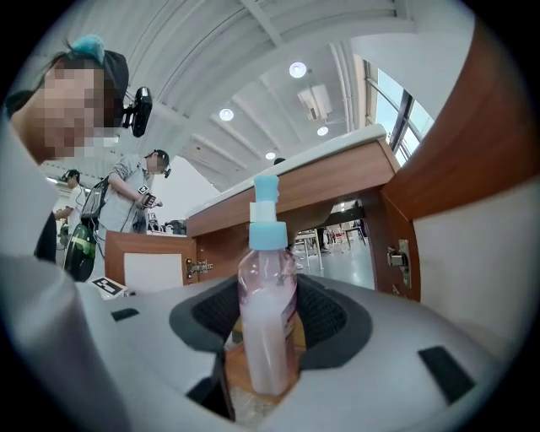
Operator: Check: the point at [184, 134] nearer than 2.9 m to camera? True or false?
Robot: true
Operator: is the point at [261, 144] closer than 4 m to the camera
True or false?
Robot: false
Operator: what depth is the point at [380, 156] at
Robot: 0.15 m
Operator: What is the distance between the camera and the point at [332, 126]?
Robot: 5.04 m
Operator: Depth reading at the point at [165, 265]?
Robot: 0.30 m
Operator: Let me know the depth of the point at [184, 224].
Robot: 2.40 m
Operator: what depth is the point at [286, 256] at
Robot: 0.08 m
